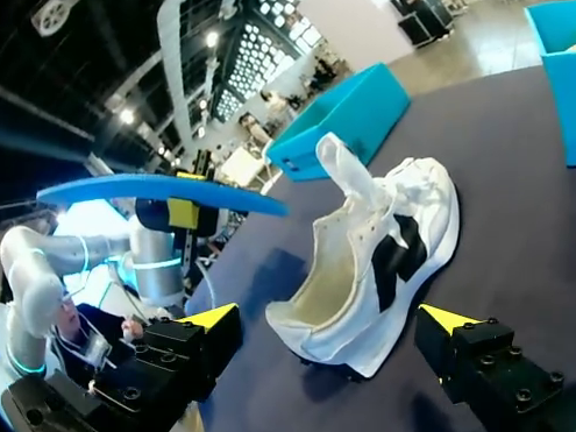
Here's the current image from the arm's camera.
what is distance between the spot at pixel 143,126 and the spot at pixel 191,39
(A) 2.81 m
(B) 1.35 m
A
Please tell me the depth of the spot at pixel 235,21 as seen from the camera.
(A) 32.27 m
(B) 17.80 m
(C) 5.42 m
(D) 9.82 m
C
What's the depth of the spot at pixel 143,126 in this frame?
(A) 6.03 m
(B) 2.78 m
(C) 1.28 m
A
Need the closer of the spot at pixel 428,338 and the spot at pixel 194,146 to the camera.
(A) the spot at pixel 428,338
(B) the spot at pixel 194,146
A
